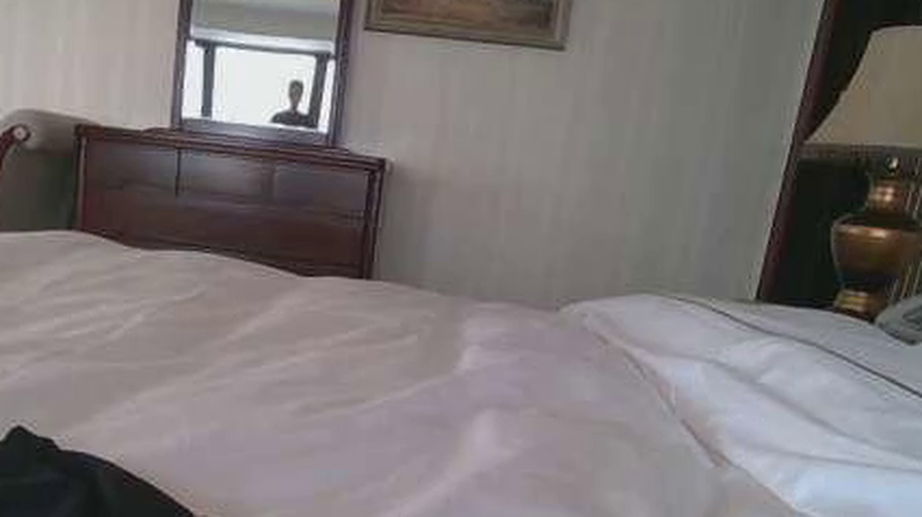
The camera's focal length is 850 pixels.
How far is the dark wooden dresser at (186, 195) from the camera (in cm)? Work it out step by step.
True size ≈ 113.6 cm
Edge pixels: (79, 183), (377, 218)
Apparent size = √((377 − 79)² + (218 − 183)²) = 300 px
Distance = focal length × true size ÷ apparent size = 850 × 113.6 ÷ 300 = 321.9 cm
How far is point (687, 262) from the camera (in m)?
3.503
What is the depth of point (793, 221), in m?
3.301
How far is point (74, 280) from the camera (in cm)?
125.8
